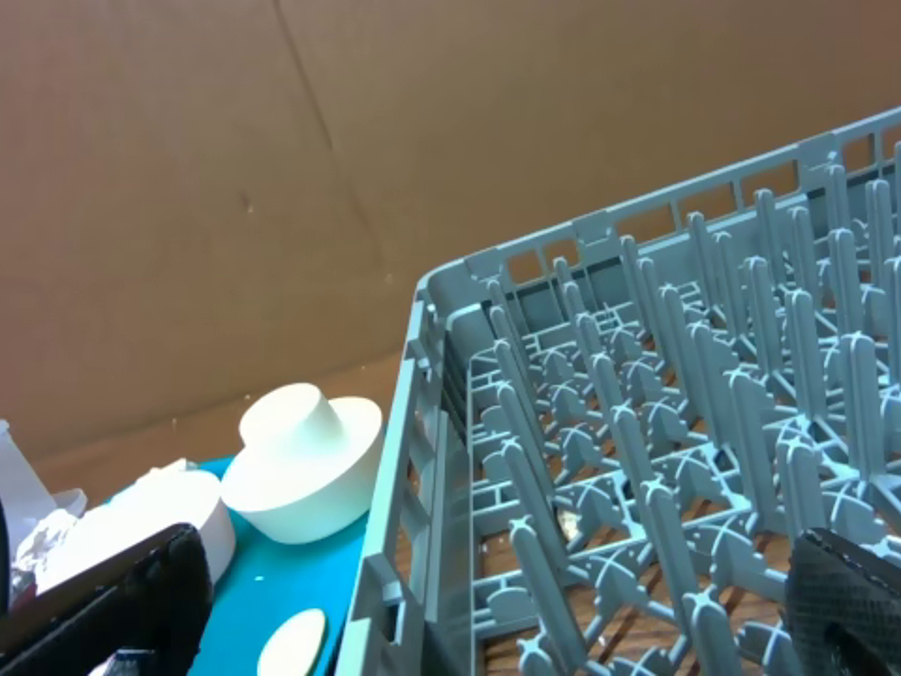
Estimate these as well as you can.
Query: Report the depth value at the grey plastic dish rack at <744, 376>. I need it in inches.
Result: 10.7 in.
Query: Report the depth value at the whitish bowl at <310, 492>. I need it in inches.
Result: 15.2 in.
Query: Report the depth value at the white cup at <286, 417>. I need it in inches.
Result: 15.9 in.
Query: Tell me if the grey plastic dish rack at <744, 376> is further right than the fingers. Write 1 for yes and 0 for no.
Result: 1
Query: Quick one: lateral offset from the jaws to the white cup at <286, 417>, in inches?
Result: Left 5.6 in.
Query: which way to nudge the arm for the whitish bowl at <310, 492>, left or right
Result: Left.
